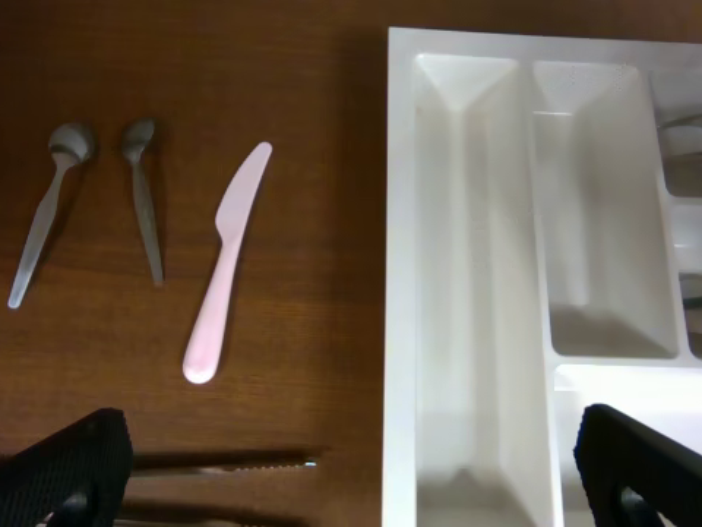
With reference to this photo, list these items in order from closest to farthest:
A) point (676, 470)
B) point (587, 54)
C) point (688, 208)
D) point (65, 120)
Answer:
point (676, 470) → point (688, 208) → point (587, 54) → point (65, 120)

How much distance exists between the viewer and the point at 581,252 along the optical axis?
333 millimetres

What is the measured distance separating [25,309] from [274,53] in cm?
25.5

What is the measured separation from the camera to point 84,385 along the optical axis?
0.987 feet

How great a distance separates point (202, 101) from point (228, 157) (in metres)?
0.05

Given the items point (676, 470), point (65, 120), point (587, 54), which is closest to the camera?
point (676, 470)

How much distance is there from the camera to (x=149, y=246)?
0.32m

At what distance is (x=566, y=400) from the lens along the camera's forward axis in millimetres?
302

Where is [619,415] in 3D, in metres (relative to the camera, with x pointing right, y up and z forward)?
(0.048, -0.027, 0.084)

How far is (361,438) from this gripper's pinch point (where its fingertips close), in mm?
216

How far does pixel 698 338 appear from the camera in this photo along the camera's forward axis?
1.039 ft

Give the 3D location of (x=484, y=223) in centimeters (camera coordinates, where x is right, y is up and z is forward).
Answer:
(9.5, 2.9, 33.6)

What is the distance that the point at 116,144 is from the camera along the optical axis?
0.35m

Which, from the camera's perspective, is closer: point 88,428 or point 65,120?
point 88,428

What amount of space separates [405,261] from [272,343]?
4.11 inches

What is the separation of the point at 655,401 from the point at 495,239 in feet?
0.48

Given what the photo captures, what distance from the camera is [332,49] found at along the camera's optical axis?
1.223ft

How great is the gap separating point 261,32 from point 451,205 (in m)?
0.20

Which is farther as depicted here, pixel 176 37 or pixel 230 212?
pixel 176 37

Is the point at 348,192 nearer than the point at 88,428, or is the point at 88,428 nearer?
the point at 88,428

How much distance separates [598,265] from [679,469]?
294 millimetres

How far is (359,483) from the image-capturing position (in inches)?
11.41

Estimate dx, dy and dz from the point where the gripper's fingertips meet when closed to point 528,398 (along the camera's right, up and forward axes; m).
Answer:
(0.103, -0.045, 0.179)

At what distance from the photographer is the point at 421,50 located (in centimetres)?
31.7

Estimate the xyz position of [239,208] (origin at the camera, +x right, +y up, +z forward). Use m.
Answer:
(-0.078, 0.038, 0.334)

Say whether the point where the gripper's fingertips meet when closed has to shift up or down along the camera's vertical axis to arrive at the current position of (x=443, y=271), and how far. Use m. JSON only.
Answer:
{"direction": "up", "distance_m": 0.029}

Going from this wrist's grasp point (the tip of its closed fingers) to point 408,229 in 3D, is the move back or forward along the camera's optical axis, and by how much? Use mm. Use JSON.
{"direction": "forward", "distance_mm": 187}
